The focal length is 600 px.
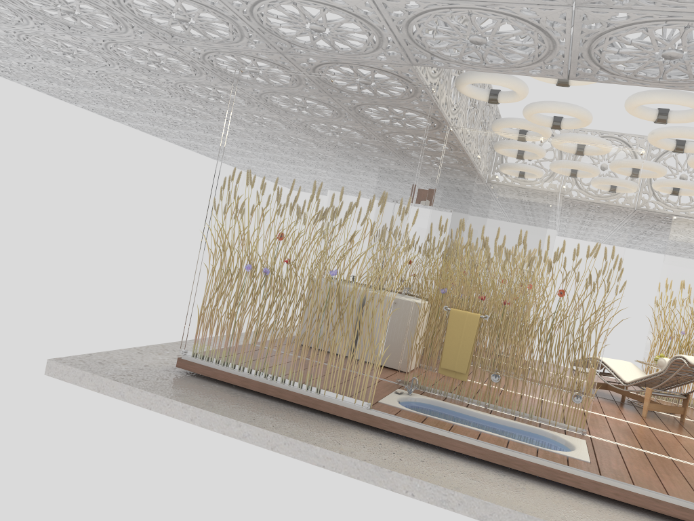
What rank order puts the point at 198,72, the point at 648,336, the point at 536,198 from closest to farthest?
the point at 536,198
the point at 198,72
the point at 648,336

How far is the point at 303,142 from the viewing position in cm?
506

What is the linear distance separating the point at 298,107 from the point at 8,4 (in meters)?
2.91

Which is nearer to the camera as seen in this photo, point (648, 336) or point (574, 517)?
point (574, 517)

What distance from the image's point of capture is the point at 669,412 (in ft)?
23.1

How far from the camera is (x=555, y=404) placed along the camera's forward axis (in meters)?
5.49

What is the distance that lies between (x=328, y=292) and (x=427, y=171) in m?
2.91

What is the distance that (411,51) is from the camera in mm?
4600

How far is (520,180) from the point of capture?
18.6 feet

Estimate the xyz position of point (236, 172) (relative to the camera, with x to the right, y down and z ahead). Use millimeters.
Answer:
(-961, -766, 5245)

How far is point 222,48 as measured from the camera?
18.1 ft

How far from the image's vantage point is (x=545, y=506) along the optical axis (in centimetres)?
391

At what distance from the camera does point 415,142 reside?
15.6 feet

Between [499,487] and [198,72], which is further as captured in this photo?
[198,72]

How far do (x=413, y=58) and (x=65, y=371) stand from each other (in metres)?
3.77

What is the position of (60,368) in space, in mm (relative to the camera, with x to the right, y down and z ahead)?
(-2344, 885, 4919)

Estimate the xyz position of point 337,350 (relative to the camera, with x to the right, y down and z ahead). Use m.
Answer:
(-0.07, 0.73, 4.87)

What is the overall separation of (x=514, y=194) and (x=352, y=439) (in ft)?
9.10

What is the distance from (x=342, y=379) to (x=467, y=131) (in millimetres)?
2725

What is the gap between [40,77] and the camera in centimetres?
884

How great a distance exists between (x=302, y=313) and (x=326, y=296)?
253 millimetres

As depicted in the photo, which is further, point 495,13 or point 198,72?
point 198,72

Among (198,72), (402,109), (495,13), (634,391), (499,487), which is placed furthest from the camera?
(634,391)
